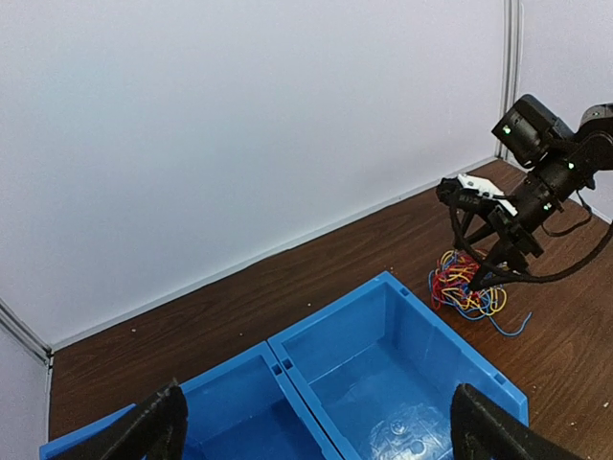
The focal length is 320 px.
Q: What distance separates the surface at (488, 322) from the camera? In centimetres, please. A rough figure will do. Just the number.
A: 40
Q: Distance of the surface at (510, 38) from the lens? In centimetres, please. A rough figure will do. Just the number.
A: 56
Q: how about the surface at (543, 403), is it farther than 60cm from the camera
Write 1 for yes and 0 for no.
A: 0
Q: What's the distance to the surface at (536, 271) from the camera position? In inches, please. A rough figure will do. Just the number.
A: 17
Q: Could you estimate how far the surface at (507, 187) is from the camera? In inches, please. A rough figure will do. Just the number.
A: 25
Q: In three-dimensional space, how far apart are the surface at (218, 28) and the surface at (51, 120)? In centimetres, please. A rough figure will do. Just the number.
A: 27
